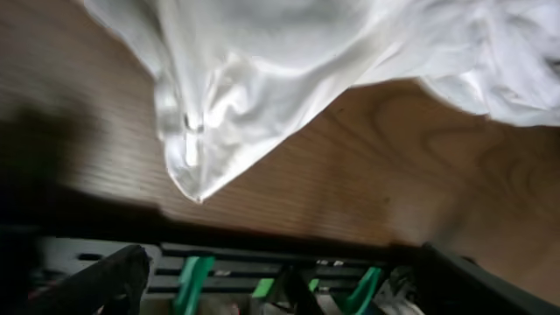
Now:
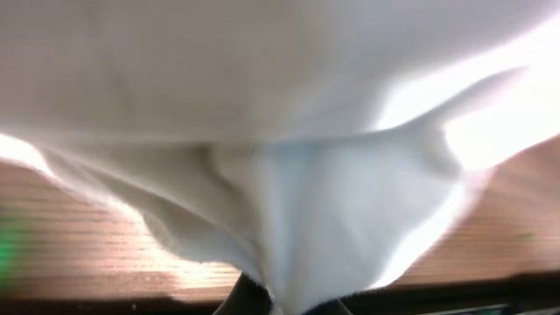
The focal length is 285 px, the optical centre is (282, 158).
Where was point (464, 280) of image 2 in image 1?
[360, 243]
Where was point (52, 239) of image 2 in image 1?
[117, 133]
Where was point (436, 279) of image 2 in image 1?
[340, 236]
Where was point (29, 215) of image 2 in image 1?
[114, 111]
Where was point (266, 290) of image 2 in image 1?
on the gripper
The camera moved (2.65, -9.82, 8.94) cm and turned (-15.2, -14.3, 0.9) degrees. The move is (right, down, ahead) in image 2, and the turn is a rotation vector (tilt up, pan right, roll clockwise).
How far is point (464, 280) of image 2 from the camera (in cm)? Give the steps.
Match in image 1: (360, 243)
Lens distortion: small
With the camera's turn undone = (360, 243) rotated by (15.2, 14.3, -0.9) degrees = (440, 167)
Parallax in y = 167 - 280 = -113 px
Pixels from centre = 167 - 158 = 9 px
Depth = (focal length * move down - pixels from centre * move ahead) / parallax = (285 * (-9.82) - 9 * 8.94) / (-113) = (-2798.7 - 80.46) / (-113) = -2879.16 / (-113) = 25.5 cm
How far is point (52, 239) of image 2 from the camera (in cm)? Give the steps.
Match in image 1: (117, 133)
Lens distortion: small
With the camera's turn undone = (117, 133) rotated by (15.2, 14.3, -0.9) degrees = (195, 62)
Parallax in y = 62 - 239 = -177 px
Pixels from centre = 62 - 158 = -96 px
Depth = (focal length * move down - pixels from centre * move ahead) / parallax = (285 * (-9.82) - (-96) * 8.94) / (-177) = (-2798.7 - (-858.24)) / (-177) = -1940.46 / (-177) = 11.0 cm
